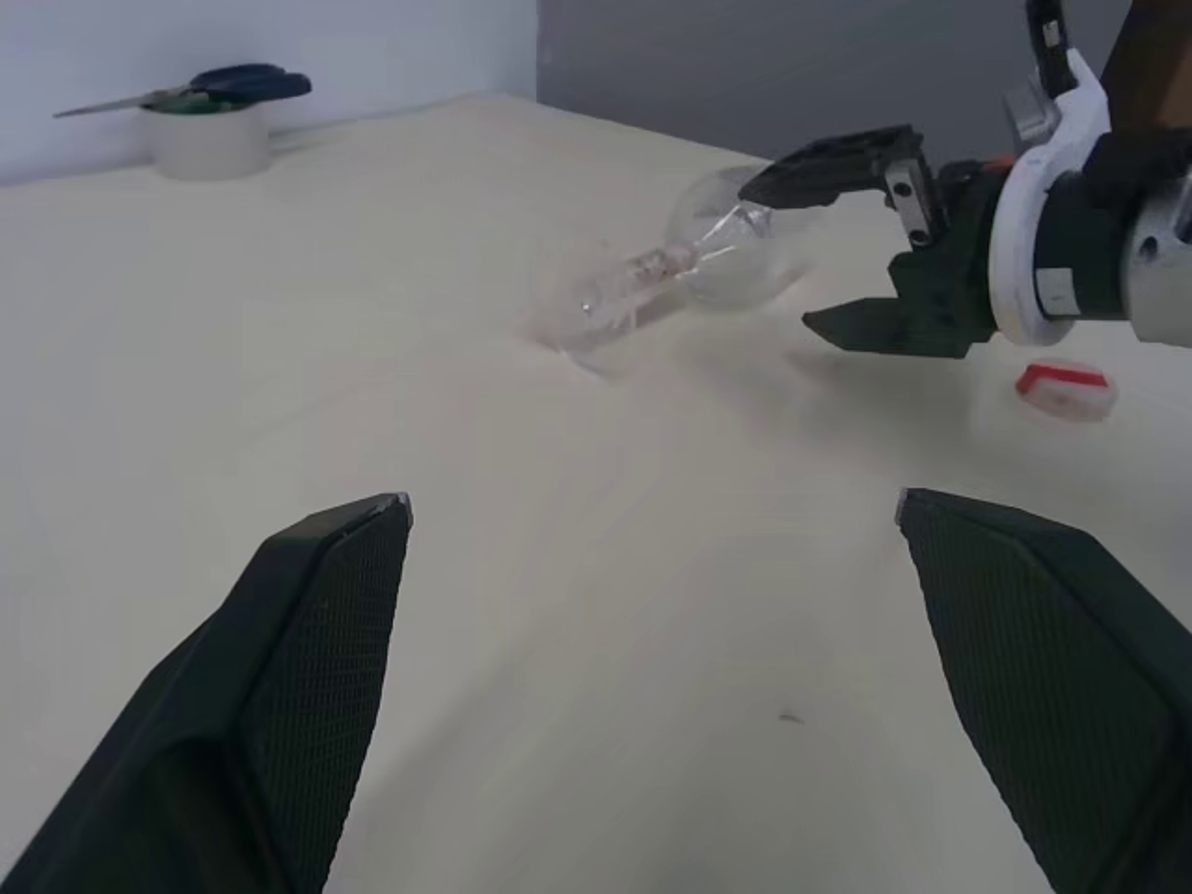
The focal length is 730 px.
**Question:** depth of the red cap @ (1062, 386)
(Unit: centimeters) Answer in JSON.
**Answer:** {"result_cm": 33.6}

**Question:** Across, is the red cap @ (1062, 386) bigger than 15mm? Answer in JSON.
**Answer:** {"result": true}

